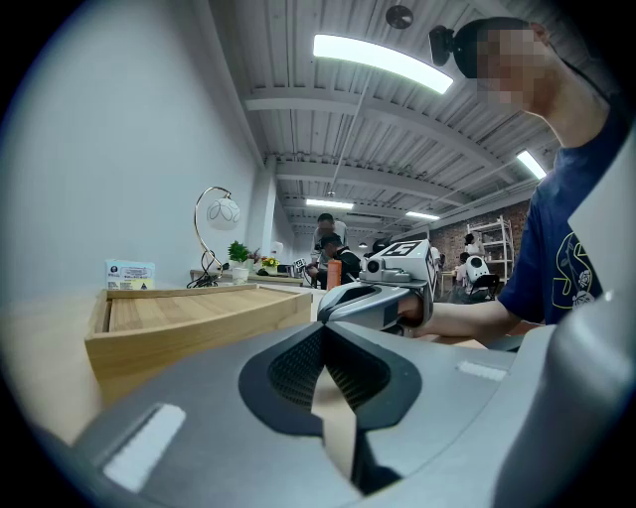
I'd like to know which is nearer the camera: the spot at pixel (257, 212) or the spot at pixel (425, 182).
The spot at pixel (257, 212)
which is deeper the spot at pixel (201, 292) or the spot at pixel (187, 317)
The spot at pixel (201, 292)
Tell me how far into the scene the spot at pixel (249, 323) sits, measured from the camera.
Around 0.14 metres
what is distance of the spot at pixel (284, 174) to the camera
Around 2.56 metres
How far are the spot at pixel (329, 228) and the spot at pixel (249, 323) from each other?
Around 1.44 metres
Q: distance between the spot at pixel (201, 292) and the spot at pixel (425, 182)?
Around 3.91 metres
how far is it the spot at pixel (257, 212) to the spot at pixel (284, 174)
Around 0.90 metres
